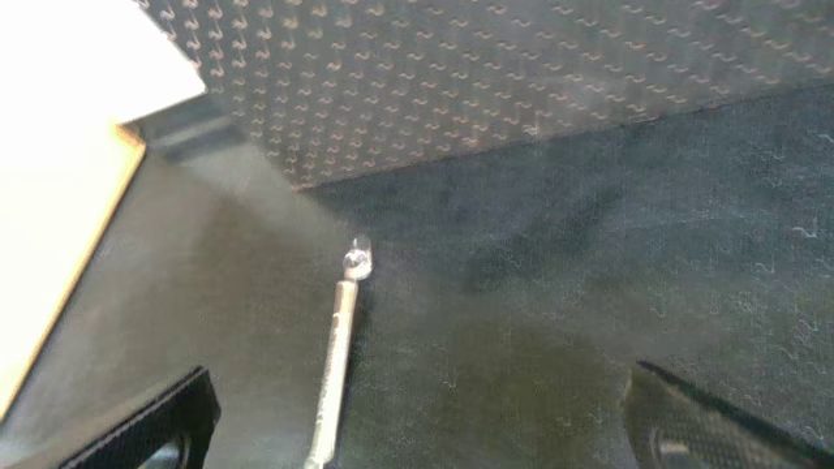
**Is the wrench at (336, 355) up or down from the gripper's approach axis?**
down

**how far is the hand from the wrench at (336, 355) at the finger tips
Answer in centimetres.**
about 24.5 cm

